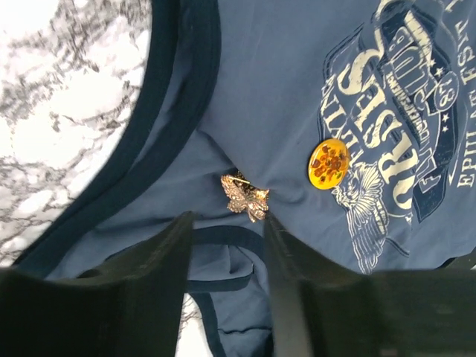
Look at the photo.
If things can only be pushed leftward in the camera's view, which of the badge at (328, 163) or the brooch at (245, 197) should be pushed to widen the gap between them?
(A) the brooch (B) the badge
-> A
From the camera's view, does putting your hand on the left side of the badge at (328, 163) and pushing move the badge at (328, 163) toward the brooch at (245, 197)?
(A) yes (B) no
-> B
